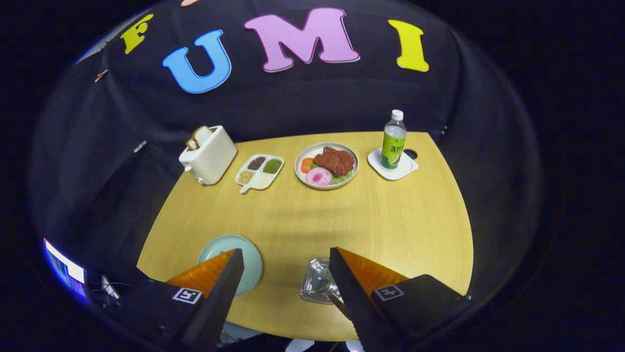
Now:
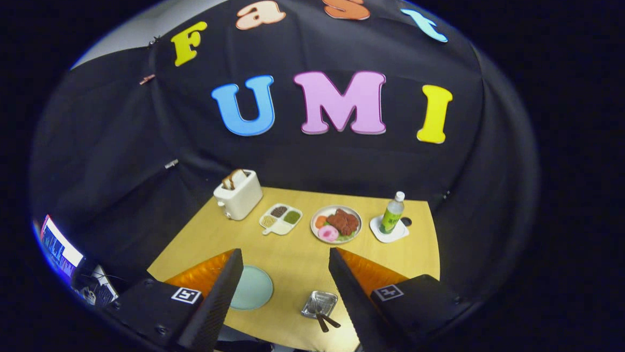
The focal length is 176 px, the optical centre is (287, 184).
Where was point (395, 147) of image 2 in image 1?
[375, 76]
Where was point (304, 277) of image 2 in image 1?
[298, 240]
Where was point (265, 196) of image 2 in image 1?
[240, 151]
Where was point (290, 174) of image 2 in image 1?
[263, 123]
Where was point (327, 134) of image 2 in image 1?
[294, 69]
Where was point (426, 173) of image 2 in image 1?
[418, 104]
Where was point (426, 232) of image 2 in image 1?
[437, 166]
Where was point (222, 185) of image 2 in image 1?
[188, 148]
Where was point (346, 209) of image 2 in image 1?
[334, 145]
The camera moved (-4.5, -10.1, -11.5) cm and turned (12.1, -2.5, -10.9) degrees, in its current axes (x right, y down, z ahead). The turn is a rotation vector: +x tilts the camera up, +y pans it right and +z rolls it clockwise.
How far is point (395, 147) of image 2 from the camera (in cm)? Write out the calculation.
In image 1: (375, 76)
Lens distortion: too large to triangulate
Depth: about 64.4 cm
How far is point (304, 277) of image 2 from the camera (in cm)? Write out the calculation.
In image 1: (298, 240)
Lens distortion: too large to triangulate
Depth: about 49.7 cm
